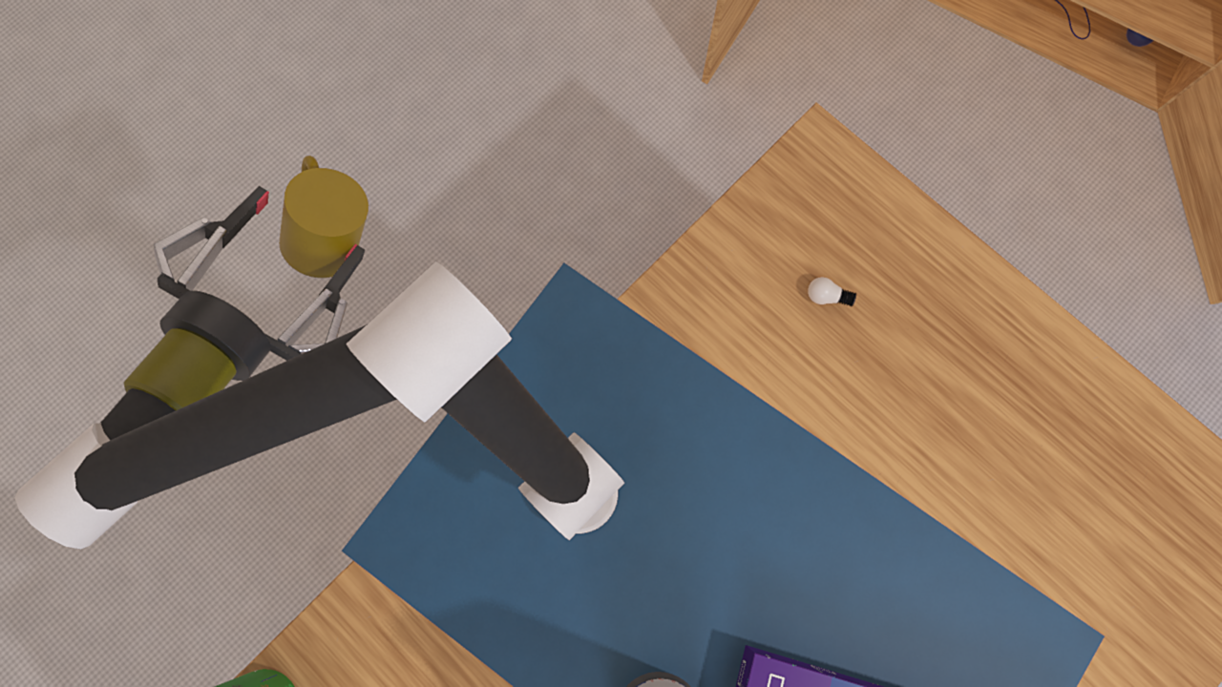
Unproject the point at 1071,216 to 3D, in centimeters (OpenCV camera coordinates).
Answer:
(91.2, -25.2, 159.4)

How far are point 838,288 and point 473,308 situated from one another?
1.774 feet

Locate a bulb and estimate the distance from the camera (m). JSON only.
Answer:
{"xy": [830, 293], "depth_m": 0.856}

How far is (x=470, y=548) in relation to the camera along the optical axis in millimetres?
823

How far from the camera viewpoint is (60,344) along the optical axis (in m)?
1.54

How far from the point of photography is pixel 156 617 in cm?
142.7

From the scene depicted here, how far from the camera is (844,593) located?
2.662ft

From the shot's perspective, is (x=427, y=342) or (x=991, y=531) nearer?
(x=427, y=342)

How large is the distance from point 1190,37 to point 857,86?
1.937 feet

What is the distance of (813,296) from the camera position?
33.92 inches

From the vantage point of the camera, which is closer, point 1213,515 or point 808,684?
point 808,684

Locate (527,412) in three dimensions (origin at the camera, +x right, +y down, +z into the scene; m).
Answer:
(-0.054, 0.045, 0.524)

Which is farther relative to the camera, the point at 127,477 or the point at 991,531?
the point at 991,531

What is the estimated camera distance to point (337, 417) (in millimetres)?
468

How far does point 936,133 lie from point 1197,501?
999 millimetres

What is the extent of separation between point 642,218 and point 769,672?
1018 millimetres

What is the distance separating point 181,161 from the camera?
162.6 centimetres

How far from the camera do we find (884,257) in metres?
0.89
